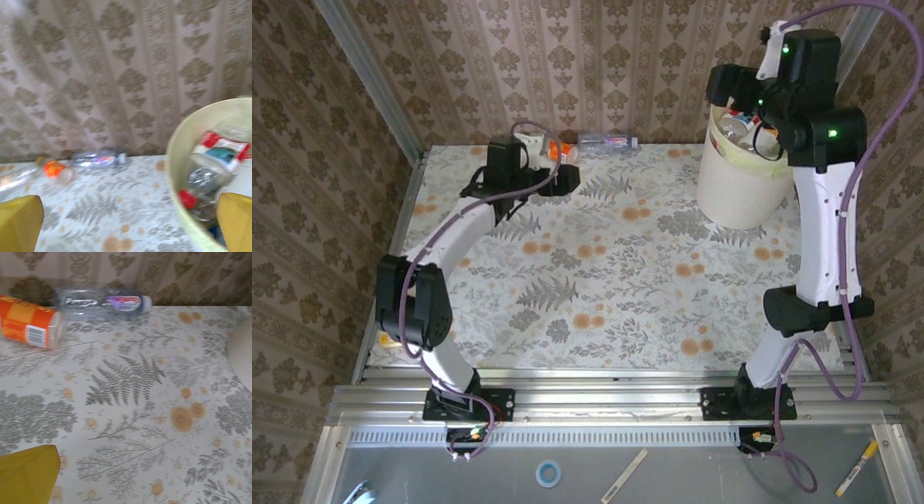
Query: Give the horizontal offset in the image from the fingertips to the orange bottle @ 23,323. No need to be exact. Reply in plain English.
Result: Probably 181 mm to the left.
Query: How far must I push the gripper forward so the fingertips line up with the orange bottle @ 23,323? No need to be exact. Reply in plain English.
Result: I'd say 208 mm.
